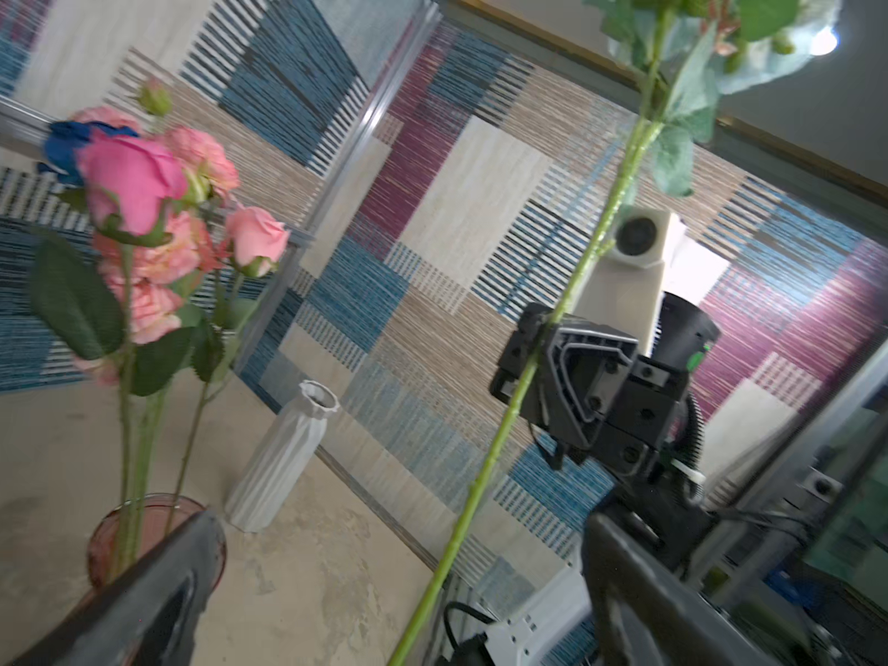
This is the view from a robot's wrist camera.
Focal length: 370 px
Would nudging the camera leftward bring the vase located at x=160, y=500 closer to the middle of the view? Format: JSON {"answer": "yes"}
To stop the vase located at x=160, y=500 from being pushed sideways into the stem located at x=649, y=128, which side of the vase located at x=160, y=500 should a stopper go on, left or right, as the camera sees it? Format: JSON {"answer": "right"}
